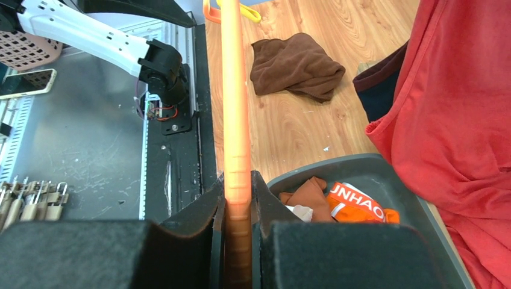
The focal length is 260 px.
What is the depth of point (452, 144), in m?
0.396
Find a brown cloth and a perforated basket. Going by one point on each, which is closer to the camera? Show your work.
Brown cloth: at (293, 67), depth: about 55.8 cm
Perforated basket: at (29, 50), depth: about 70.8 cm
Depths: 55.8 < 70.8
Answer: brown cloth
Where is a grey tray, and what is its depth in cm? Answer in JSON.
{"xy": [363, 170], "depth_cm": 45.8}
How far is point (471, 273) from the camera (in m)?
0.378
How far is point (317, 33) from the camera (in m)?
0.654
